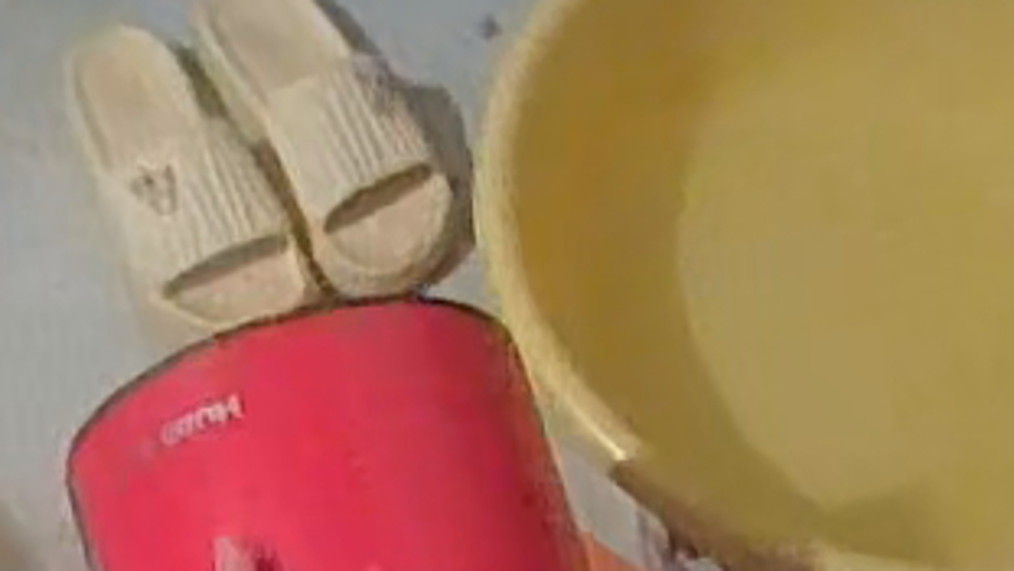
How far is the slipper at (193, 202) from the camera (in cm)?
122.6
